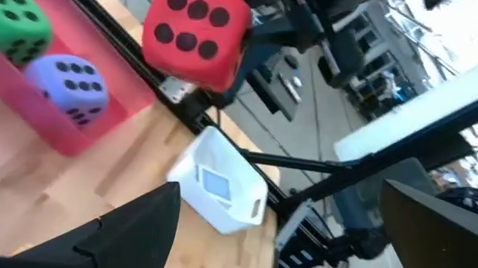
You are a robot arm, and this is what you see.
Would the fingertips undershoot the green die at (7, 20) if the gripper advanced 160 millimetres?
yes
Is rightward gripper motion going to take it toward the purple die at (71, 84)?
no
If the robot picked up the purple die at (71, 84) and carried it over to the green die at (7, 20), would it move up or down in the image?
up
